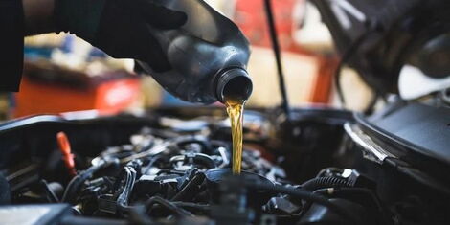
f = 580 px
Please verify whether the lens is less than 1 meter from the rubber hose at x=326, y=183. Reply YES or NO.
YES

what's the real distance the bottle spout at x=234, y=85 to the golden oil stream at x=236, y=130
0.065 meters or so.

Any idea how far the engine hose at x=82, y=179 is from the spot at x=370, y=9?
0.622 meters

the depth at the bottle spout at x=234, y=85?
I'd say 0.811 meters.

